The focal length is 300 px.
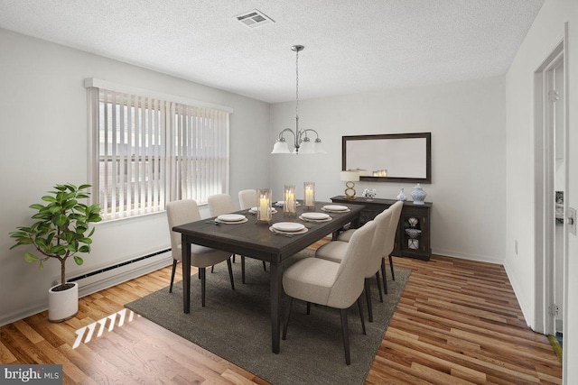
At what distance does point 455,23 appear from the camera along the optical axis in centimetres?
243

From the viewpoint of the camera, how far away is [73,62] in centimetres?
293

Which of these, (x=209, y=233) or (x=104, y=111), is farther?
(x=104, y=111)

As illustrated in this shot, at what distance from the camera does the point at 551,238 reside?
2.28m

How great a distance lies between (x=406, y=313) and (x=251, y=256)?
5.01 feet

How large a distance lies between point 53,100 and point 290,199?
2388mm

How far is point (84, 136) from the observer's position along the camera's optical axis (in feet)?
9.91

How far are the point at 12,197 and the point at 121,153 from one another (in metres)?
1.03

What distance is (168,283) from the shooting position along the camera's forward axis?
3.35 m

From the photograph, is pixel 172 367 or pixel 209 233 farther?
pixel 209 233

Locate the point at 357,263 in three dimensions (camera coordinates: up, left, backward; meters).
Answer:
(-0.47, -0.45, -1.98)

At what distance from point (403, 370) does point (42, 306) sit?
3.11m

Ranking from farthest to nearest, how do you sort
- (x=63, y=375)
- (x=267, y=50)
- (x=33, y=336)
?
(x=267, y=50), (x=33, y=336), (x=63, y=375)

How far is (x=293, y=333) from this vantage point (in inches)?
92.8

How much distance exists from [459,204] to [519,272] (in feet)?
4.56

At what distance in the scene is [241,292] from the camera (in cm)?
310

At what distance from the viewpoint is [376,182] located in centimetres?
480

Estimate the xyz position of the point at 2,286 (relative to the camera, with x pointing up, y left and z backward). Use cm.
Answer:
(-79, 240, -253)

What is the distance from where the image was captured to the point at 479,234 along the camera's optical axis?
13.5 feet

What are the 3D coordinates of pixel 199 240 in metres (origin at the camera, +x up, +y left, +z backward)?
(-0.39, 0.74, -2.47)

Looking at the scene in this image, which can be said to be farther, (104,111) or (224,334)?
(104,111)

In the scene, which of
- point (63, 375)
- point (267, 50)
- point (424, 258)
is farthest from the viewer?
point (424, 258)

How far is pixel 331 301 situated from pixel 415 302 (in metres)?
1.29
